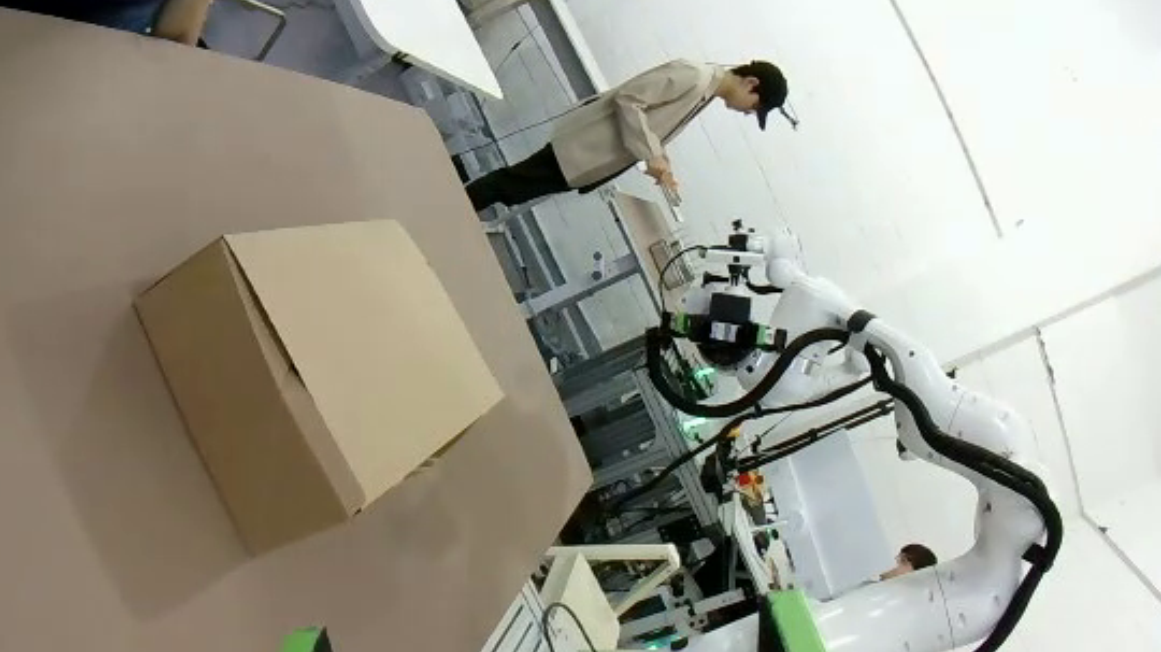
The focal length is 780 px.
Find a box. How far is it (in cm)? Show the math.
Position in the image: (321, 360)
Edge pixels: (256, 232), (384, 488)
Apparent span = sqrt((384 - 256)**2 + (488 - 232)**2) = 286 px
True span ~ 17.4 cm
Depth = focal length * true span / apparent span = 780 * 17.4 / 286 = 47.5 cm
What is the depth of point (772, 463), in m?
2.82
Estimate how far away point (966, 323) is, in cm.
385.5
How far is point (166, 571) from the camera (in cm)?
40.0
